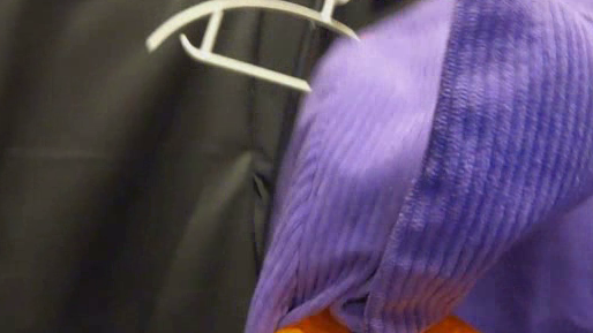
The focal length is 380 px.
| pixel (570, 189) depth (from camera) | 75mm |
| the purple jacket @ (523, 150) depth (from camera) | 72mm |
| pixel (179, 116) depth (from camera) | 743mm |
